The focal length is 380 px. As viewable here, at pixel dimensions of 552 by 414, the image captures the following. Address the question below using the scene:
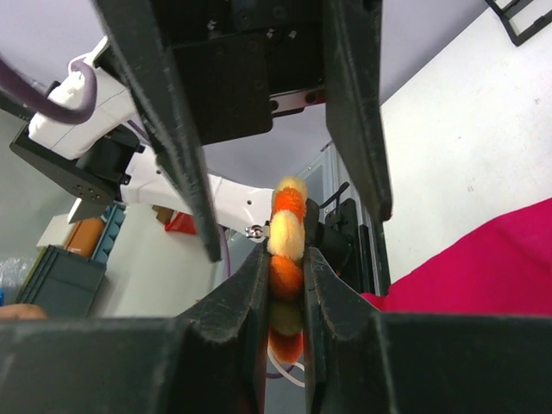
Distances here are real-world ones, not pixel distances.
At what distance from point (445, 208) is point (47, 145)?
18.20 inches

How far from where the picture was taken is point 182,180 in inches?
5.06

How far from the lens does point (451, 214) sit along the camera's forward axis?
44.3 cm

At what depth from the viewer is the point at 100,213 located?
3.387 feet

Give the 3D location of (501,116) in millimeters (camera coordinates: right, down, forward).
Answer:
(273, -109, 436)

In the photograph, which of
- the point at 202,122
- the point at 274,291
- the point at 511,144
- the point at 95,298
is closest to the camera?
the point at 274,291

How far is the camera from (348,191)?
64.9 centimetres

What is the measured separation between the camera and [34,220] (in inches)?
97.41

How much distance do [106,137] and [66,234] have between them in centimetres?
227.5

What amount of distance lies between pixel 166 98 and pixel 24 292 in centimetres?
235.4

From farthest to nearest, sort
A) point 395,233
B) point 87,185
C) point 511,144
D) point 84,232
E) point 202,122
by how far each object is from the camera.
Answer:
point 84,232 → point 395,233 → point 87,185 → point 511,144 → point 202,122

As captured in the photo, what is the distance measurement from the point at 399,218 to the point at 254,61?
0.41 metres

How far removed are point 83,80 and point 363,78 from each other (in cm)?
27.8

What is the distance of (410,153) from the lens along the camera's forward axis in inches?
21.90

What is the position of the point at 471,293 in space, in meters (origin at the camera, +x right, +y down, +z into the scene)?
(0.202, 0.089, 0.374)

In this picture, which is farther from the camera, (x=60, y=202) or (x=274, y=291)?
(x=60, y=202)

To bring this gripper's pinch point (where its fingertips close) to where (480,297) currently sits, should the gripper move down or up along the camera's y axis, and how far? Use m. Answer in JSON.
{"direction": "down", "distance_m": 0.073}

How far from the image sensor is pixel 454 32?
0.59m

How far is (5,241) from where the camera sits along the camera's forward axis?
231.9 centimetres

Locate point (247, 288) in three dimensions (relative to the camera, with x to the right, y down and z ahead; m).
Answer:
(-0.007, 0.021, 0.096)

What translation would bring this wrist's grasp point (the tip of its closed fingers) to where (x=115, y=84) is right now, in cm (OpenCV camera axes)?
(-13.6, -11.9, 16.4)

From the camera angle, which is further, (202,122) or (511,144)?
(511,144)

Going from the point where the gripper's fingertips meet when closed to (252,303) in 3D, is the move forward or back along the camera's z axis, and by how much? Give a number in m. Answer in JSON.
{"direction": "back", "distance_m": 0.063}

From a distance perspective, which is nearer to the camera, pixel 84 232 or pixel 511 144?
pixel 511 144

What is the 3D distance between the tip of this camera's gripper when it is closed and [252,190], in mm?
370

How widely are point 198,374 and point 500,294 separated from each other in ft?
1.25

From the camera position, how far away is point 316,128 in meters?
0.77
